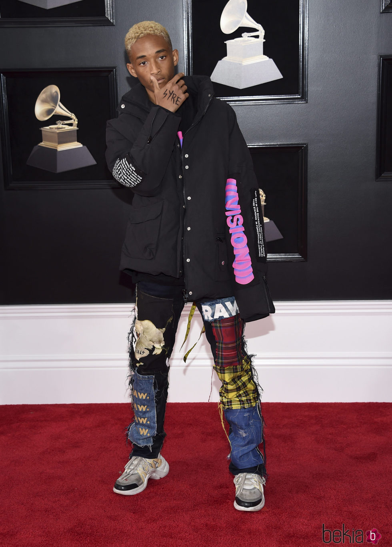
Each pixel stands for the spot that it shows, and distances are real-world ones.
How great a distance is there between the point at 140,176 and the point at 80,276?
50.1 inches

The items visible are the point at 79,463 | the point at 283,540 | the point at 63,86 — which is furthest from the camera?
the point at 63,86

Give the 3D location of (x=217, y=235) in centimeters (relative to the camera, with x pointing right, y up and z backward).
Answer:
(8, 14, -190)

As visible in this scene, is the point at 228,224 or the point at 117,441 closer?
the point at 228,224

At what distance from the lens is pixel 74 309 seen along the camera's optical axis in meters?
2.94

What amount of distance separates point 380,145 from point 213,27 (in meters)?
1.07

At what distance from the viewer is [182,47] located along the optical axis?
2703 mm

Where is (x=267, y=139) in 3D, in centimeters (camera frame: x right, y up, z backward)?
(38, 72, -277)

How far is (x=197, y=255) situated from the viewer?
1864mm

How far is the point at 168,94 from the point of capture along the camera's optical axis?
184 cm

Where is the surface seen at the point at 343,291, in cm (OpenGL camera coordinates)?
(82, -10, -288)

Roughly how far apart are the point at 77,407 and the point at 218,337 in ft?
4.28

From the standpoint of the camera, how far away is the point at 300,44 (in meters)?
2.67

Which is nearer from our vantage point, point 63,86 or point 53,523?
point 53,523

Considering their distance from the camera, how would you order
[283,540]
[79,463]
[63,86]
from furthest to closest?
[63,86] → [79,463] → [283,540]

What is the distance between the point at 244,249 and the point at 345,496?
3.40 ft

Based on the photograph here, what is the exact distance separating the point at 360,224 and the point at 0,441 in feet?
7.17

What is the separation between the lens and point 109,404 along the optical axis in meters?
2.96

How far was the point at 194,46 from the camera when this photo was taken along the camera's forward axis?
269 centimetres

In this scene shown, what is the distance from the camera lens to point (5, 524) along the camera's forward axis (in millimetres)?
1883

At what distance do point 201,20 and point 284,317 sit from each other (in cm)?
164

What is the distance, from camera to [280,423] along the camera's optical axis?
2.66 meters
